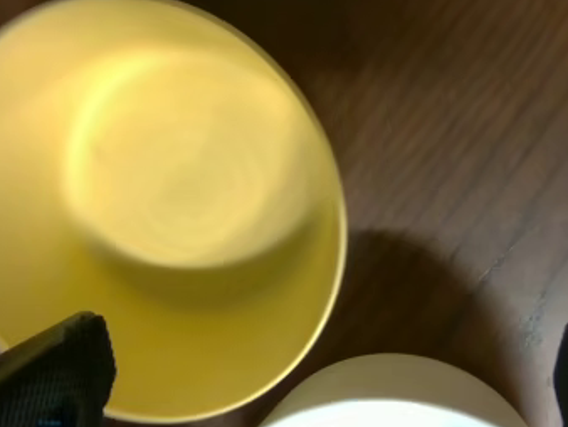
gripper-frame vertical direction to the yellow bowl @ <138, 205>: down
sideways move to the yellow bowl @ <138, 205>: left: 6.7 centimetres
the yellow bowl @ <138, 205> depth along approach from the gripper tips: 9.7 centimetres
